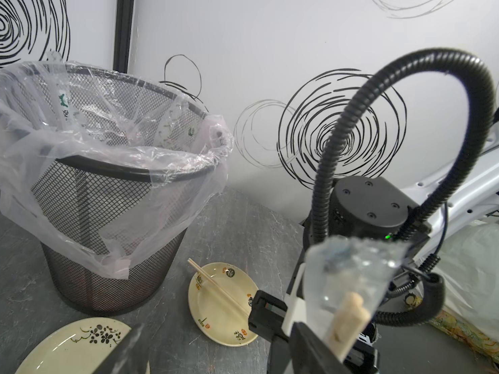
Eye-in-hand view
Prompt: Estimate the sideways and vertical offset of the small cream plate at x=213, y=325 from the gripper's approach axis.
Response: left 1.0 cm, then down 26.2 cm

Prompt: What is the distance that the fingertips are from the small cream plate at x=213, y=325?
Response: 32.8 cm

